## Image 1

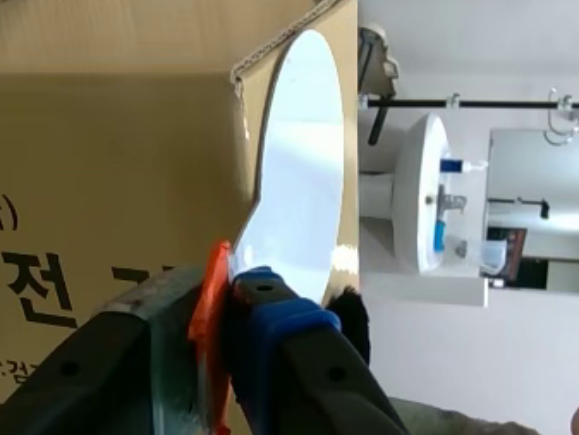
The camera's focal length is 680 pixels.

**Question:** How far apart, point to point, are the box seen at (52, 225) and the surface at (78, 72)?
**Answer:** roughly 34 millimetres

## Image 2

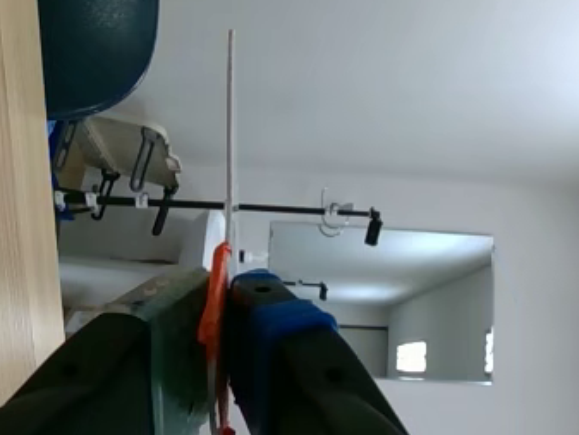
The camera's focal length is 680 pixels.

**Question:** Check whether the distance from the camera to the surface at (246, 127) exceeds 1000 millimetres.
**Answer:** yes

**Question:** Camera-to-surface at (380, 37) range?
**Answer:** roughly 1726 millimetres

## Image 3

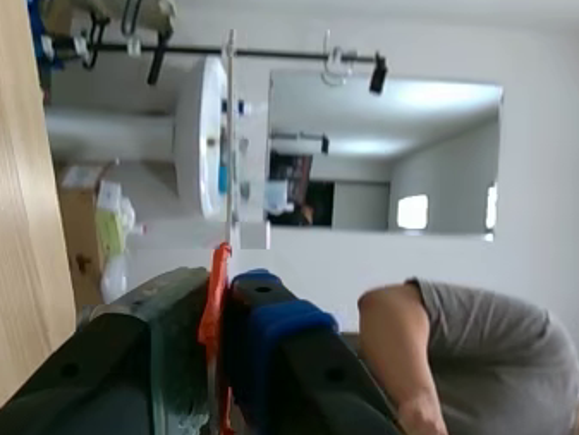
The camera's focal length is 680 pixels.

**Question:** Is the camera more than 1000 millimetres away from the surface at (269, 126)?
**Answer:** yes

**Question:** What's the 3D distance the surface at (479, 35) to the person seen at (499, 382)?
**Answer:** roughly 1849 millimetres

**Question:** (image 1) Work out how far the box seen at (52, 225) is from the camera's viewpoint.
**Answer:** roughly 140 millimetres

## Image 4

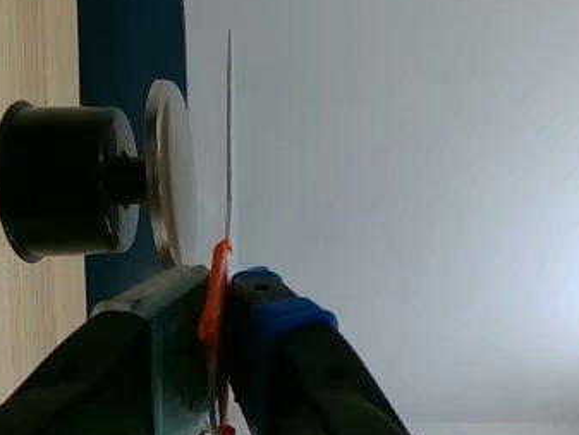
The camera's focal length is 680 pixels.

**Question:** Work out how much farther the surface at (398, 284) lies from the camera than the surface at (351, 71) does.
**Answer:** roughly 538 millimetres

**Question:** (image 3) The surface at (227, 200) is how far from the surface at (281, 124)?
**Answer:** roughly 424 millimetres

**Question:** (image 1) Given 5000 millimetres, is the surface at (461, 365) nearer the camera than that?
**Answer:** yes

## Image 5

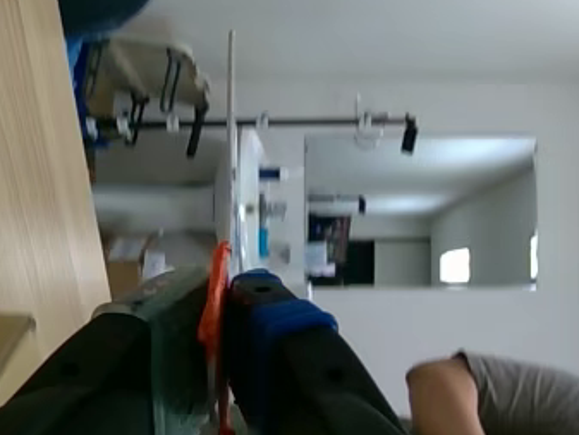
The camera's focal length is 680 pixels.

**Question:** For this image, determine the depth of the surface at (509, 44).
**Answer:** roughly 2274 millimetres

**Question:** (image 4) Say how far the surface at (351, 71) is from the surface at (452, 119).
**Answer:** roughly 233 millimetres

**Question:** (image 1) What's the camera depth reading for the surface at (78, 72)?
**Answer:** roughly 123 millimetres

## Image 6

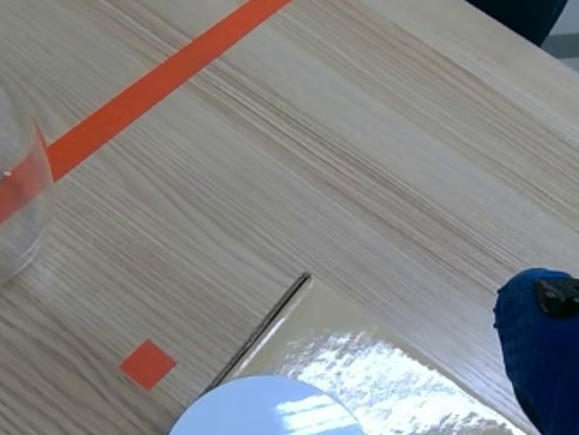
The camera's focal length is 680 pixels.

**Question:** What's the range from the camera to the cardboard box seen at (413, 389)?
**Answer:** roughly 222 millimetres

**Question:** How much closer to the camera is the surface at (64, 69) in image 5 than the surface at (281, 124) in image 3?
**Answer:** 2225 millimetres

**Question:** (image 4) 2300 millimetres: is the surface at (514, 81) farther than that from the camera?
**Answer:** no

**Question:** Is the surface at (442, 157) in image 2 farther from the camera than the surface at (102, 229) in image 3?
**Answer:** yes

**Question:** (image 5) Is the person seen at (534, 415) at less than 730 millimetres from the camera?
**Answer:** no

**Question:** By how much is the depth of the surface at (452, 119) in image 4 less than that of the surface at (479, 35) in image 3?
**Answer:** 1266 millimetres

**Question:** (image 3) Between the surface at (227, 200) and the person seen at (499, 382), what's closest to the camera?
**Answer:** the person seen at (499, 382)

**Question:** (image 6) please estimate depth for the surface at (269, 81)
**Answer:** roughly 440 millimetres

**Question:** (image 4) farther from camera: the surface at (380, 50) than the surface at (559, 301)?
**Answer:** no

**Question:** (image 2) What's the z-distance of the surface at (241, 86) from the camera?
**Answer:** roughly 2026 millimetres

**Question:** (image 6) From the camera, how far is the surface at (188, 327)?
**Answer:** roughly 331 millimetres

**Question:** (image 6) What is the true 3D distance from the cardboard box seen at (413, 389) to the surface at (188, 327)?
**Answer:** roughly 142 millimetres

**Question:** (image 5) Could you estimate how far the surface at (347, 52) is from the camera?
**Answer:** roughly 2366 millimetres

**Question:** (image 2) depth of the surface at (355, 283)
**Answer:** roughly 2941 millimetres

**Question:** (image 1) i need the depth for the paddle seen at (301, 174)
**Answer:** roughly 151 millimetres

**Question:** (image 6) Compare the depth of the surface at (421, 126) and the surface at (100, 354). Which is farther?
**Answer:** the surface at (421, 126)

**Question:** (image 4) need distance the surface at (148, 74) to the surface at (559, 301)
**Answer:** roughly 1540 millimetres

